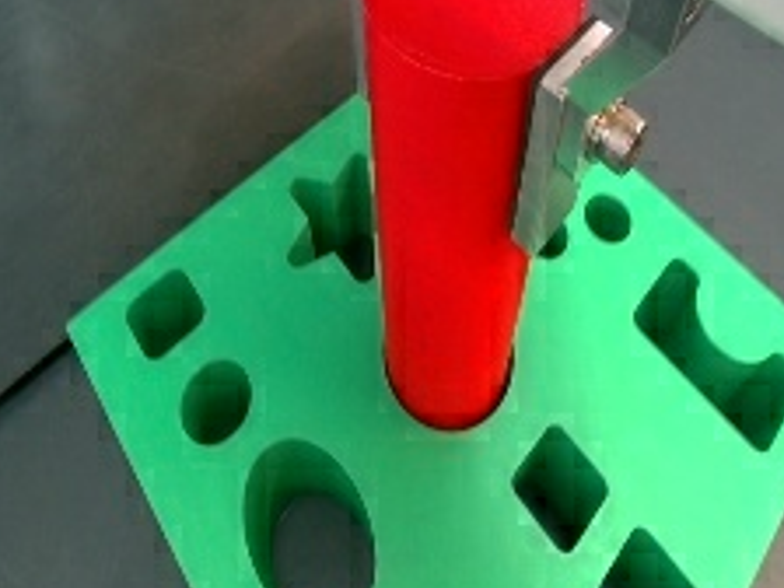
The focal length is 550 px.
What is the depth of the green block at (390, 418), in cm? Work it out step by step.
Actual span ≈ 27.5 cm
Opposite edges: (72, 333), (779, 523)
Span in the image = √((779 - 72)² + (523 - 333)²) = 732 px
Depth = focal length × actual span / span in the image = 550 × 27.5 / 732 = 20.7 cm
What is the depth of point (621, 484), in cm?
19.9
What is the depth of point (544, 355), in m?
0.222
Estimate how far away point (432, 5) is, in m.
0.119
